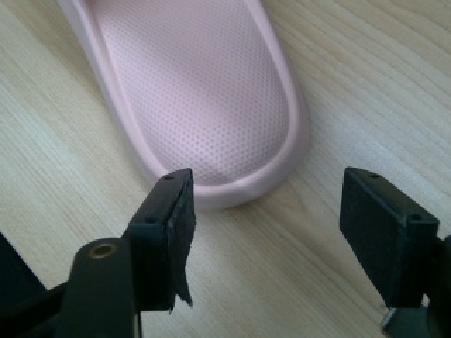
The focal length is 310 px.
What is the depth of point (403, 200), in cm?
7.8
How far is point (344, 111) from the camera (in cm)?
16.3
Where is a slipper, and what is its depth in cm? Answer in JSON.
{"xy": [196, 82], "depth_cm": 13.3}
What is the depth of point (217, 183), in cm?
13.1
